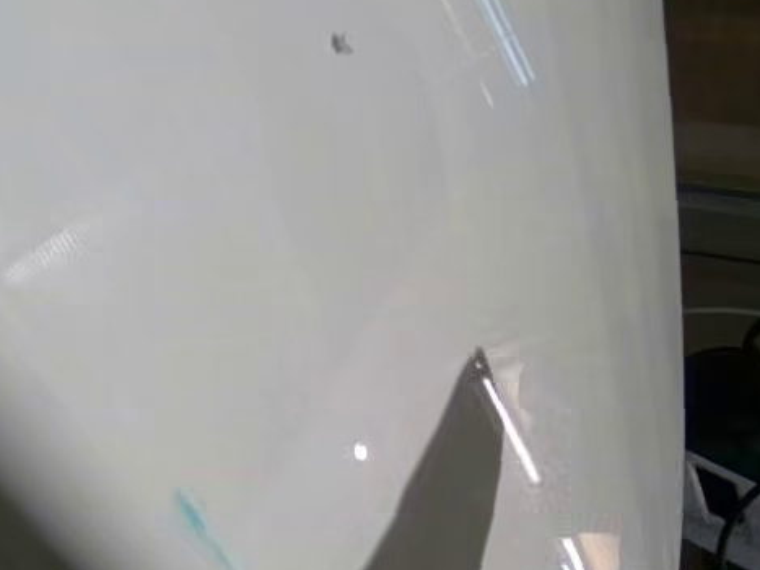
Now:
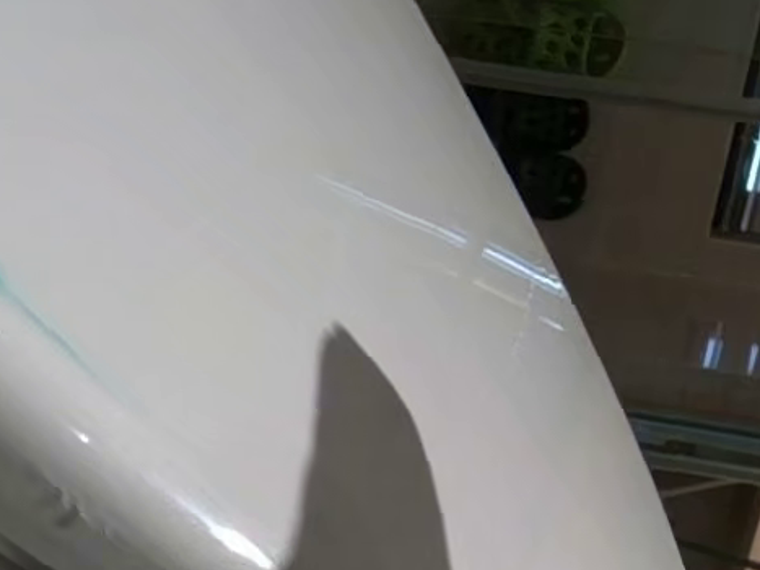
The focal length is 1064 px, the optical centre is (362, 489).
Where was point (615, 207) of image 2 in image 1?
out of view
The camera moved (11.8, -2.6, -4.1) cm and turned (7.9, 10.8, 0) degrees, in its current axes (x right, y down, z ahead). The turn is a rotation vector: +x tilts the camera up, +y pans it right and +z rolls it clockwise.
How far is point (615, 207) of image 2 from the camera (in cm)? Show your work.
Same point in image 1: out of view, so can't triangulate
Depth ≈ 170.7 cm
